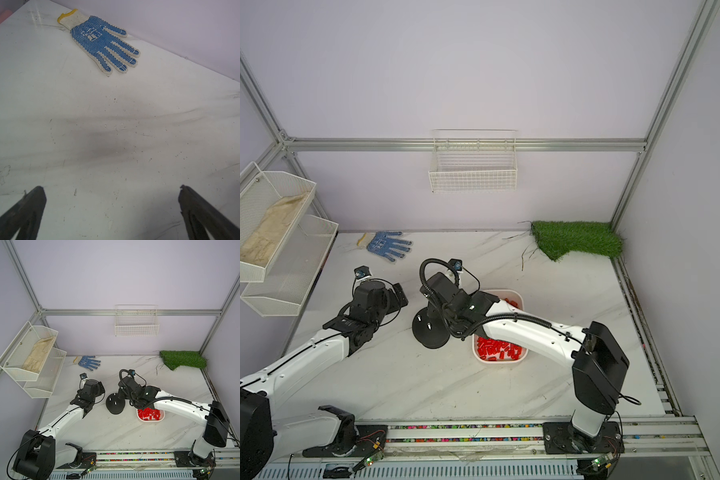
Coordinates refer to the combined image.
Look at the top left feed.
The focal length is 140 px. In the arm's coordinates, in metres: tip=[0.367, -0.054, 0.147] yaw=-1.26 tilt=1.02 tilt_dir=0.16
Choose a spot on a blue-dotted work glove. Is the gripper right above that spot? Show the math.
Blue-dotted work glove: at (102, 41)
Where the gripper would land: (95, 198)
Error right in the picture ≈ -0.007 m, after correcting for the viewing angle (in raw pixels, the point is right of the landing spot)
Error up in the picture ≈ 0.331 m
Picture right, in the arm's axes = (cos(yaw), sin(yaw)) = (cos(-1.26), sin(-1.26)) = (0.306, -0.952)
Picture up, in the arm's axes = (-sin(yaw), cos(yaw)) = (0.952, 0.306)
Move = error right × picture right + error up × picture up = -0.007 × (0.306, -0.952) + 0.331 × (0.952, 0.306) = (0.313, 0.108) m
New position = tip + move = (0.367, -0.054) + (0.313, 0.108) = (0.680, 0.054) m
Length of the move = √(0.313² + 0.108²) = 0.331 m
Lined up (within 0.02 m)? 0.331 ≥ 0.02, so no
